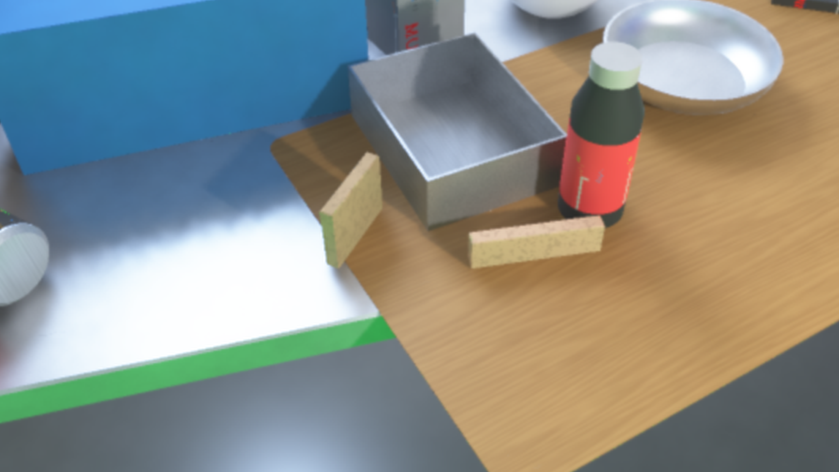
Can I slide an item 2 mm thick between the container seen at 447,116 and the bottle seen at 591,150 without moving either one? yes
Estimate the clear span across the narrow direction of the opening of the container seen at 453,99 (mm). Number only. 100
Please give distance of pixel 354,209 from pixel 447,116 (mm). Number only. 147
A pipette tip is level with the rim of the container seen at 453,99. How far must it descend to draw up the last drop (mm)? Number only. 44
